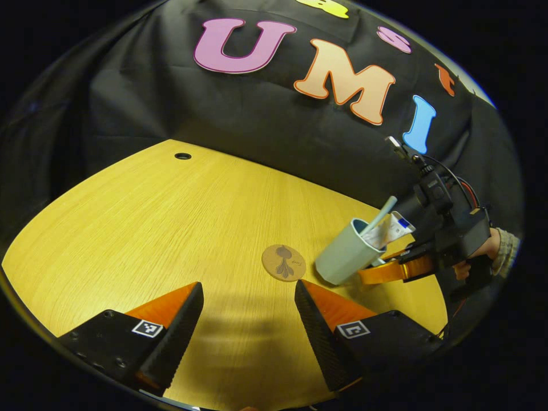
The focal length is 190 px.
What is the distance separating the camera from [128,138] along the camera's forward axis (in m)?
0.534

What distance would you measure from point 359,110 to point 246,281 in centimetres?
69.4

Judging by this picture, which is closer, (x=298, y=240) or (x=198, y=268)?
(x=198, y=268)

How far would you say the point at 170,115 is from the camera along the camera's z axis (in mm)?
560

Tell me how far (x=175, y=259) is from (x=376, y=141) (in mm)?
765

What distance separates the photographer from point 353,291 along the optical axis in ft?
0.993

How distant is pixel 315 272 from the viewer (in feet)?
1.051

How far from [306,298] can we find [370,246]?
157mm

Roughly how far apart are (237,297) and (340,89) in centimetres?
72.2

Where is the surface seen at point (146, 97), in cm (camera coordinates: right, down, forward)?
(-48.7, -50.1, 46.8)

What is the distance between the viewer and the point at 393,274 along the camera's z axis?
0.682 ft

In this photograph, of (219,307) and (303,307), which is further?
(219,307)

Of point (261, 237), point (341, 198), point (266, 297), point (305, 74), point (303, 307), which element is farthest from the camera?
point (341, 198)

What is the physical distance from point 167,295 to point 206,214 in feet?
0.841

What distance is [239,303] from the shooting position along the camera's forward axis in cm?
21.3

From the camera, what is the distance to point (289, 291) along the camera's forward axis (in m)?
0.262

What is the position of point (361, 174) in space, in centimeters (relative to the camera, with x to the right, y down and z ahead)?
(36.8, -14.7, 69.6)

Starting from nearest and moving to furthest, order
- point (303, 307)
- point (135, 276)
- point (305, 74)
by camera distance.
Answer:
point (303, 307), point (135, 276), point (305, 74)

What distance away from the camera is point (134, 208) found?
277mm

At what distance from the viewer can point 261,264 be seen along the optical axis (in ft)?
0.958

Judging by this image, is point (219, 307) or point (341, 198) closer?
point (219, 307)

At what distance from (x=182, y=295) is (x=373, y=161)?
77.8 cm

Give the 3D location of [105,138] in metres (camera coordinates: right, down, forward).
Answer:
(-0.704, -0.335, 0.474)
